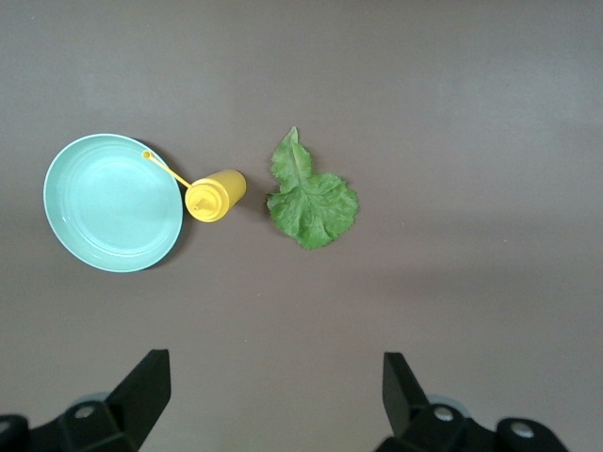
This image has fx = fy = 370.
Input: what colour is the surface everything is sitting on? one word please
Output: grey
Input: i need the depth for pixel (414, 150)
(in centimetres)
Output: 51.2 centimeters.
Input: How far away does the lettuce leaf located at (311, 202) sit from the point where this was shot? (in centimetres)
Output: 52.1 centimeters.
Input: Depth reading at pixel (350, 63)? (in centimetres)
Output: 48.8 centimeters.
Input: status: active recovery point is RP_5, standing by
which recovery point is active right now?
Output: it's RP_5
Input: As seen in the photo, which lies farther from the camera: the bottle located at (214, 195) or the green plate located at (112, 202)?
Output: The green plate.
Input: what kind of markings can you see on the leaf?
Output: it has pale veins branching out across its wrinkled surface.
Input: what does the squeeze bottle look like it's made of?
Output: yellow plastic
